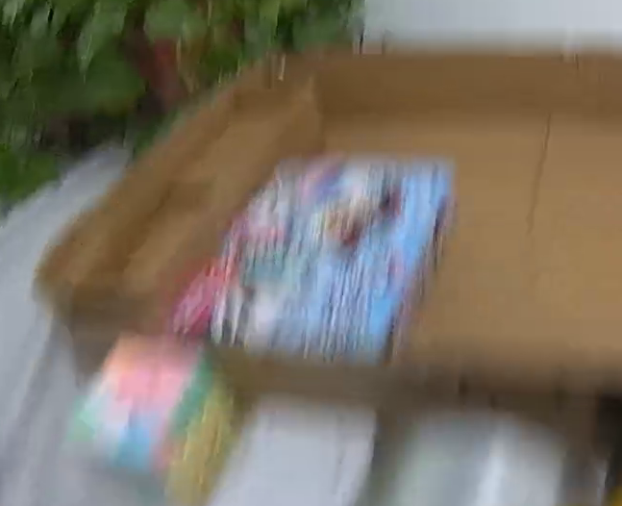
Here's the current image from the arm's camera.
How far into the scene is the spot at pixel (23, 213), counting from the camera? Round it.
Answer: about 63cm
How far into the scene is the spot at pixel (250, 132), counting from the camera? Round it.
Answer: about 49cm
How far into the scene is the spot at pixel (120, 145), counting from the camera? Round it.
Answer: about 69cm
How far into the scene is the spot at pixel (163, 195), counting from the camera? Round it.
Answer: about 43cm
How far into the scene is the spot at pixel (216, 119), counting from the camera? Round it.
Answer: about 50cm
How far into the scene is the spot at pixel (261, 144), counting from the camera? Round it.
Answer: about 45cm
